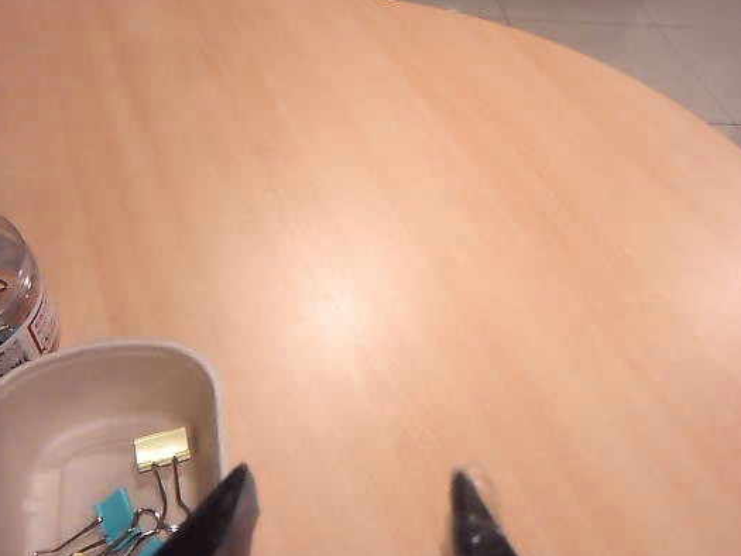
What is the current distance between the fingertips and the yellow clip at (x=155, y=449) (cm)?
27 cm
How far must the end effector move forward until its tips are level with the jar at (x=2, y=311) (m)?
0.19 m
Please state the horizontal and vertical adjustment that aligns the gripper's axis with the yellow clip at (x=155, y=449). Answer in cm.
12 cm to the left, 19 cm down
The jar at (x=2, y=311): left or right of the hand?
left
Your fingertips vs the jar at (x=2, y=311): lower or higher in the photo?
lower
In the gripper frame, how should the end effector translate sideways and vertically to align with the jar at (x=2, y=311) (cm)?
20 cm to the left, 12 cm down
